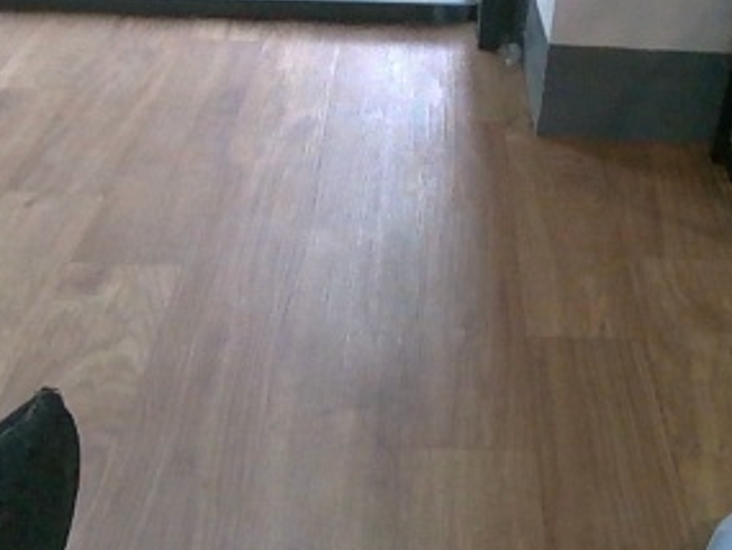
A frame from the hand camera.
The estimated depth of the spot at <453, 24> from the camera is 61 inches.
Seen from the camera, the spot at <258, 350> lies at a depth of 35 inches.
In terms of distance to the camera, between the spot at <348, 42> and the spot at <114, 214> the larger belongs to the spot at <348, 42>.
Straight-line distance, the spot at <60, 535> to the spot at <114, 214>: 39 inches.
